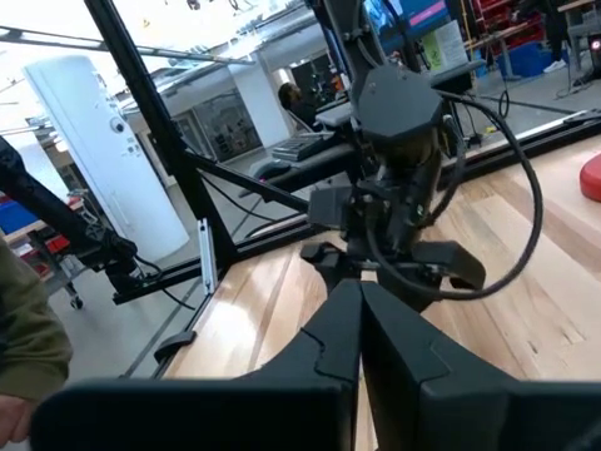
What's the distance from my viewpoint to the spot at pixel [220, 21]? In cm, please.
486.2
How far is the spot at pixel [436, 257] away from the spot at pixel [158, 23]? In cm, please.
525.8
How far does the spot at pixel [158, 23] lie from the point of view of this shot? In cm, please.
470.4
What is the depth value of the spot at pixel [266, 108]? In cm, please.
506.7
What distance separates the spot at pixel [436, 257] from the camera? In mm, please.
291
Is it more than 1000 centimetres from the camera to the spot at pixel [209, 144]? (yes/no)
No.
